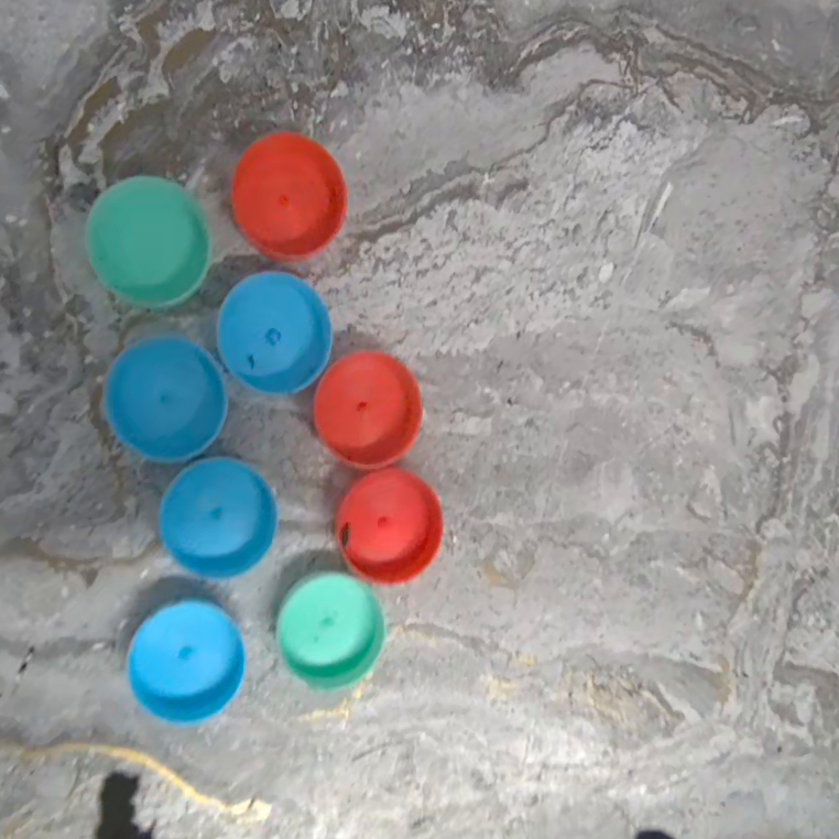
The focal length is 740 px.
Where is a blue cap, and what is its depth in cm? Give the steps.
Location: (166, 396)
Edges: (110, 370), (221, 426)
Apparent size = √((221 - 110)² + (426 - 370)²) = 124 px
True size ≈ 2.7 cm
Depth = focal length × true size / apparent size = 740 × 2.7 / 124 = 16.1 cm
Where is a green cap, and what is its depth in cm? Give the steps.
Location: (328, 612)
Edges: (317, 574), (345, 687)
Apparent size = √((345 - 317)² + (687 - 574)²) = 116 px
True size ≈ 2.7 cm
Depth = focal length × true size / apparent size = 740 × 2.7 / 116 = 17.2 cm
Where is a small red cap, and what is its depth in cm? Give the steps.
Location: (364, 410)
Edges: (314, 410), (423, 410)
Apparent size = 423 - 314 = 109 px
True size ≈ 2.7 cm
Depth = focal length × true size / apparent size = 740 × 2.7 / 109 = 18.3 cm
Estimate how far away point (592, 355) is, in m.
0.20
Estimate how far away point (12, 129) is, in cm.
16.2
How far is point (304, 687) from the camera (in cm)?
18.2
